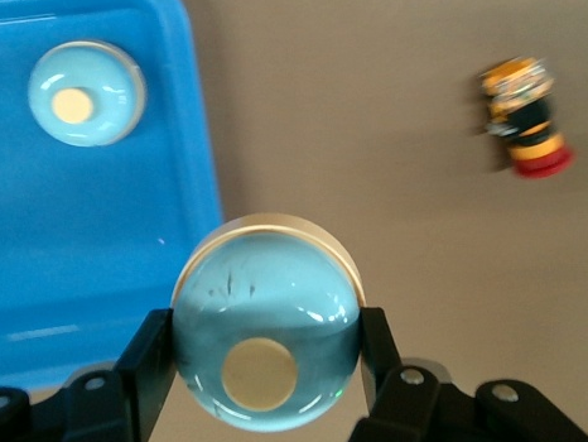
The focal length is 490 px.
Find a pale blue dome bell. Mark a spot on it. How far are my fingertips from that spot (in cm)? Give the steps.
Where the fingertips would meet: pixel (265, 328), depth ≈ 16.4 cm
Pale blue dome bell: pixel (266, 332), depth ≈ 13.0 cm
Forward = object depth − fingertip depth = 13.0 − 16.4 = -3.4 cm
Right of the fingertips ≈ 0.2 cm
Down from the fingertips ≈ -1.1 cm
Total distance = √(forward² + right² + down²) = √((-3.4)² + 0.2² + (-1.1)²) = 3.6 cm
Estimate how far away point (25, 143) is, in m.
0.307
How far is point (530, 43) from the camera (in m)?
0.328
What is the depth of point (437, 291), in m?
0.384
